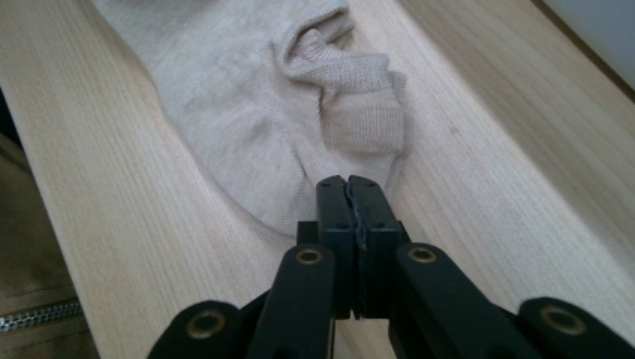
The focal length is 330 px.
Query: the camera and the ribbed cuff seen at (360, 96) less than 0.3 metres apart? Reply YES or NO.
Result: YES
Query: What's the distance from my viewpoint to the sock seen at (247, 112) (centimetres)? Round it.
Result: 12
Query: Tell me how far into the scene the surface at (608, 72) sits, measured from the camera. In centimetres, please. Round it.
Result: 13
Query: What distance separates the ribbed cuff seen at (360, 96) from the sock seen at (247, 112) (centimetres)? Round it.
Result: 4
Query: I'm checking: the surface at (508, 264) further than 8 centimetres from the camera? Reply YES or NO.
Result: YES
